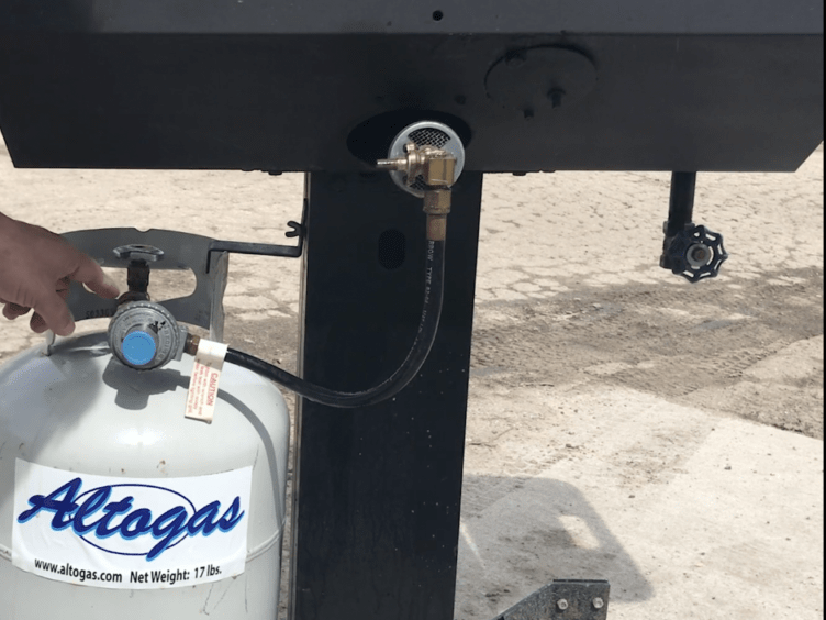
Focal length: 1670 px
How far away from the viewer does the white propane tank seen at (124,494) sit in centimeters? Leave out the unit.
Answer:
160
What depth would a depth sensor at the camera report for point (380,86) in centimeters? Leave out the unit.
Answer:
152
How far from the camera would you say point (384,439) is in centimeters? Leave out the unit.
Answer:
183
Compute the depth of the altogas label seen at (129,527) in camera coordinates. Report lengths in centimeters. Leave out the unit.
Answer:
161
Next, the distance between the white propane tank seen at (124,494) and the altogas label seen at (129,527). Report lengths in centimeters. Leave out the unit.
Answer:
3
From this vantage point, how far off is point (218,72) in centimeters? Leave out the unit.
Answer:
149
